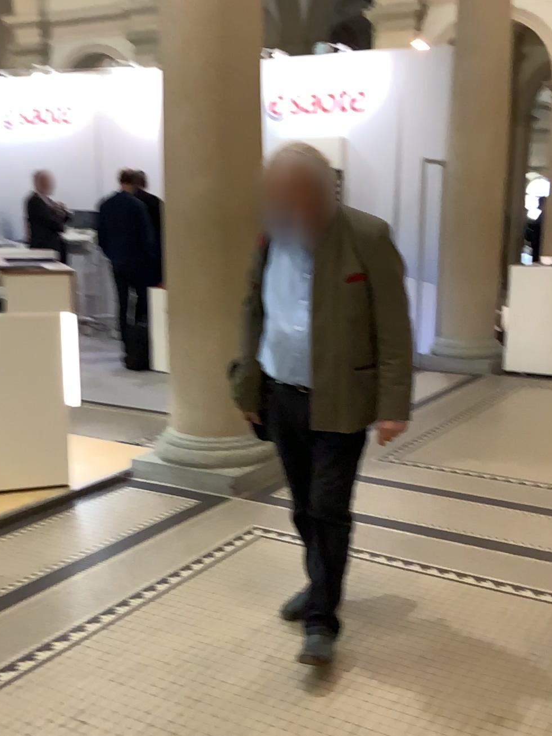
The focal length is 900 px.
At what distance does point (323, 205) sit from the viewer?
2855 mm

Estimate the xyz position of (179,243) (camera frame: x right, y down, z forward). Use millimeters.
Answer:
(-502, -649, 4755)

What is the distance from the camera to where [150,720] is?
8.63 ft

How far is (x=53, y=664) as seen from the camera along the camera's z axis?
9.68 feet

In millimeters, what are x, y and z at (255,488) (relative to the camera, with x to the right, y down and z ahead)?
(-107, 637, 4729)

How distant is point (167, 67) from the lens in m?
4.60

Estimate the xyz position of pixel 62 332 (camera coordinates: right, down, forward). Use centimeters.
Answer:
(-109, -18, 464)

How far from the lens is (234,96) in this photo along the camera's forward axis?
466 cm

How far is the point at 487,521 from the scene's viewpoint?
170 inches

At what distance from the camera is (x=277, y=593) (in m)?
3.52

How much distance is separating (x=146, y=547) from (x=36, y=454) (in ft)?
3.38

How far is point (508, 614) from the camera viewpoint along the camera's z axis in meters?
3.33

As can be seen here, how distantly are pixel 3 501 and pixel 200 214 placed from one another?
1764 mm

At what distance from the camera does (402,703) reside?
2.71 metres

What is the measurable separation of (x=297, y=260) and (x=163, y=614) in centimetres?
142

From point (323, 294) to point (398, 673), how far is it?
1264 mm
